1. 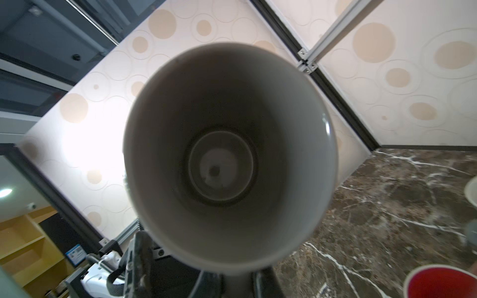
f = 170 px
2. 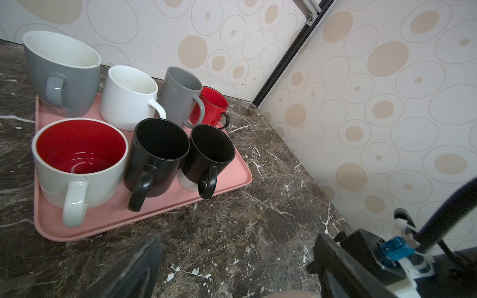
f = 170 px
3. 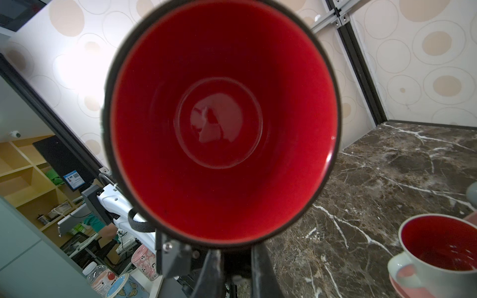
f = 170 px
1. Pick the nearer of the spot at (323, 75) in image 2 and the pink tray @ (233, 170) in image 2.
the pink tray @ (233, 170) in image 2
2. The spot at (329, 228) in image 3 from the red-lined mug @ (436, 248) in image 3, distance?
about 18.7 centimeters
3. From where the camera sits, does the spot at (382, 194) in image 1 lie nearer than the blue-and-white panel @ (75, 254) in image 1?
yes
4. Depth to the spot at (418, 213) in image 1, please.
about 36.8 centimeters
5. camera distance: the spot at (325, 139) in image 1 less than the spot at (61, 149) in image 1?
yes
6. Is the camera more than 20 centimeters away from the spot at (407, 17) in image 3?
yes
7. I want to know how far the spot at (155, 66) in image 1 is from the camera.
about 64.0 centimeters
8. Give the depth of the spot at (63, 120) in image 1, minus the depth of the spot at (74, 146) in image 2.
40.0 centimeters
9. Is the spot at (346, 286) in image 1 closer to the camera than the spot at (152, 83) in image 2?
yes
